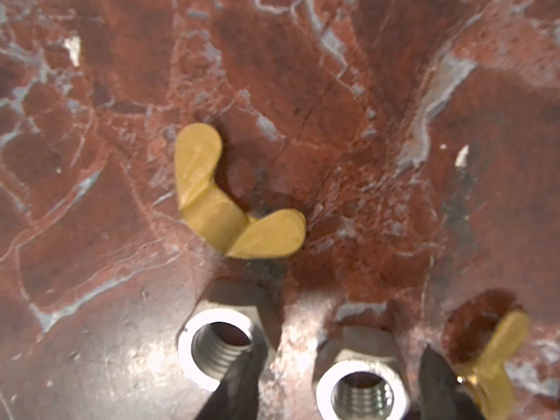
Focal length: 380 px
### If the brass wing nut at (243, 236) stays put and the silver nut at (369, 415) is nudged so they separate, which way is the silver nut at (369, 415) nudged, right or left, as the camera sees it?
right

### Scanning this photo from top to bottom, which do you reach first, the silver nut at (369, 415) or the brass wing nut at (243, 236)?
the brass wing nut

